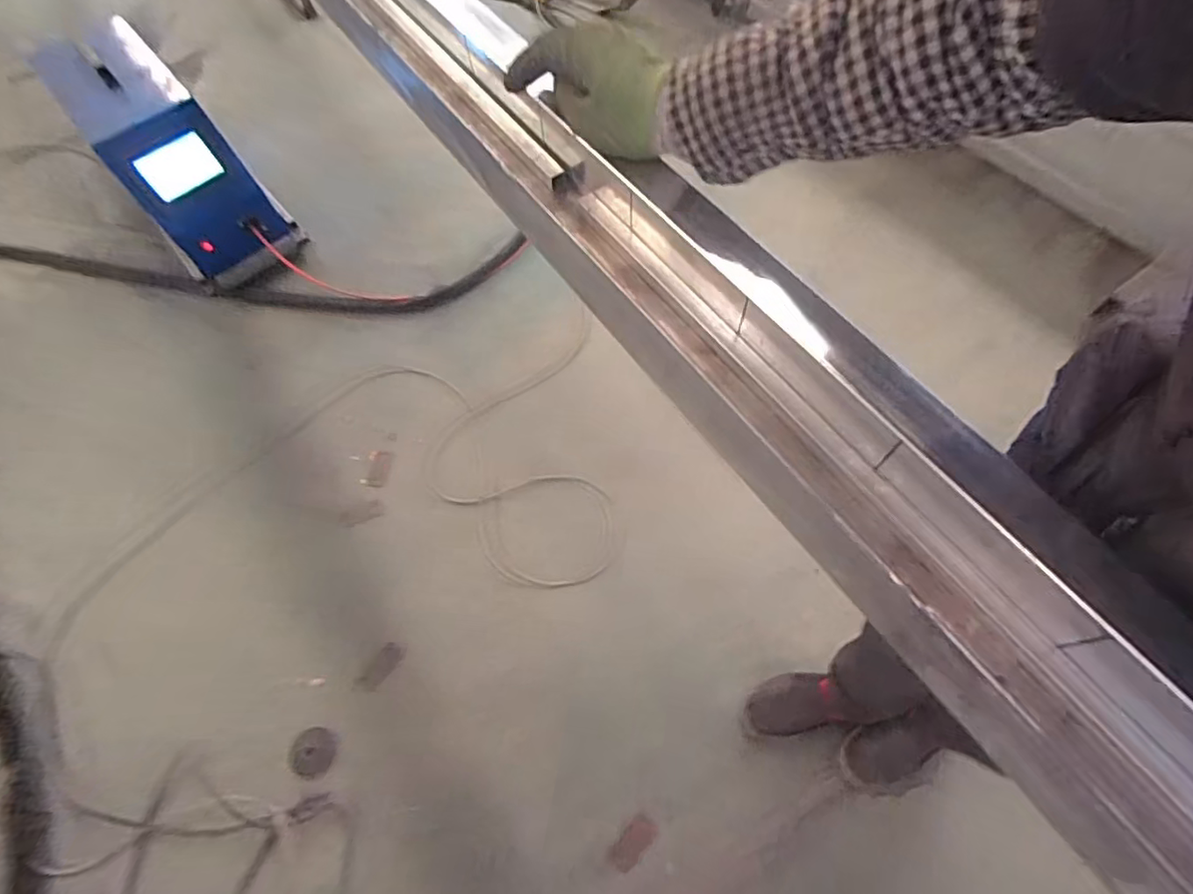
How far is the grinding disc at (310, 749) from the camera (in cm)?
108.4
